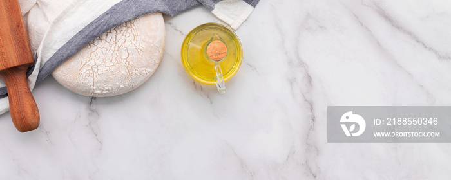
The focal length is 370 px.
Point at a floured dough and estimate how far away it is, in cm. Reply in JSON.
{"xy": [116, 59], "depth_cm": 60.2}
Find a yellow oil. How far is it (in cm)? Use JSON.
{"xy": [200, 55], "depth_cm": 61.6}
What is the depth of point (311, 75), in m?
0.66
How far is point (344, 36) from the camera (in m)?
0.67
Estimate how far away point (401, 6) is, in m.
0.67
